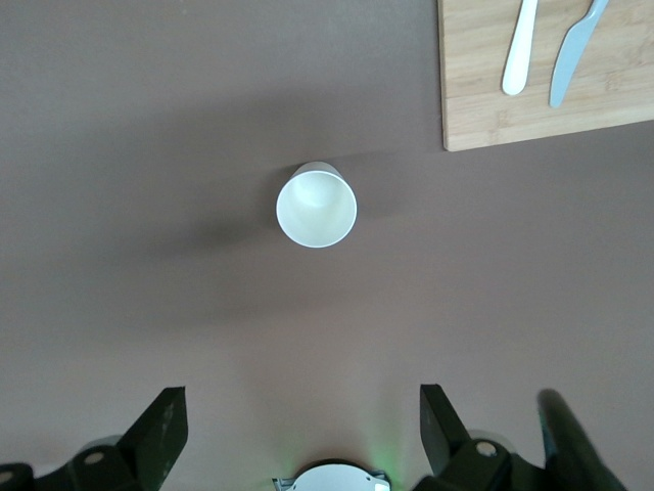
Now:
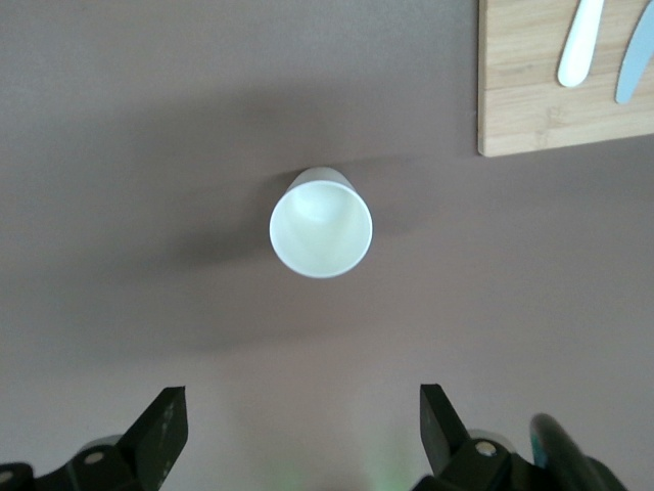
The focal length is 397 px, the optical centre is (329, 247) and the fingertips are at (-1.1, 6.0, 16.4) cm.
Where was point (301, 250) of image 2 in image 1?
[302, 227]
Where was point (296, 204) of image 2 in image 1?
[297, 191]
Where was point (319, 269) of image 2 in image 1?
[316, 242]
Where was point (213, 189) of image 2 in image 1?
[228, 181]
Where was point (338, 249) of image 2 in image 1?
[331, 226]
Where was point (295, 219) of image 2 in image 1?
[297, 203]
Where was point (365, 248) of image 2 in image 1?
[351, 224]
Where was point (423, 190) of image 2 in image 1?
[400, 179]
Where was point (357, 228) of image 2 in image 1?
[345, 209]
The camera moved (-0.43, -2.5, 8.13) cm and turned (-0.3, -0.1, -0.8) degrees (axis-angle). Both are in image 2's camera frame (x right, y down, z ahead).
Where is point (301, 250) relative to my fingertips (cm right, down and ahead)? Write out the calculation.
Match in image 1: (302, 227)
Lens distortion: small
With the camera's turn undone = (302, 227) rotated by (0.3, 0.1, 0.8) degrees = (303, 225)
Shift in y = 225 - 250 = -25 px
Pixels from centre = 225 - 247 = -22 px
Depth = (focal length * move down - pixels from centre * move ahead) / shift = (397 * (-2.5) - (-22) * 8.13) / (-25) = (-992.5 - (-178.86)) / (-25) = -813.64 / (-25) = 32.5 cm
Right of the camera = (x - centre x) * depth / focal length = (301 - 329) * 32.5 / 397 = -2.3 cm
Down from the camera = (y - centre y) * depth / focal length = (250 - 247) * 32.5 / 397 = 0.2 cm
Offset = (right, down, depth) - fingertips = (-2.3, 0.2, 32.5) - (-1.1, 6.0, 16.4) = (-1.2, -5.8, 16.1) cm
Would the fingertips close on that exact spot? no
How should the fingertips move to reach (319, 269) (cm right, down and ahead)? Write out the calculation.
Match in image 1: (316, 242)
Lens distortion: small
With the camera's turn undone = (316, 242) rotated by (0.3, 0.1, 0.8) degrees = (317, 240)
Shift in y = 240 - 269 = -29 px
Pixels from centre = 240 - 247 = -7 px
Depth = (focal length * move down - pixels from centre * move ahead) / shift = (397 * (-2.5) - (-7) * 8.13) / (-29) = (-992.5 - (-56.91)) / (-29) = -935.59 / (-29) = 32.3 cm
Right of the camera = (x - centre x) * depth / focal length = (319 - 329) * 32.3 / 397 = -0.8 cm
Down from the camera = (y - centre y) * depth / focal length = (269 - 247) * 32.3 / 397 = 1.8 cm
Offset = (right, down, depth) - fingertips = (-0.8, 1.8, 32.3) - (-1.1, 6.0, 16.4) = (0.3, -4.2, 15.9) cm
Would the fingertips close on that exact spot? no
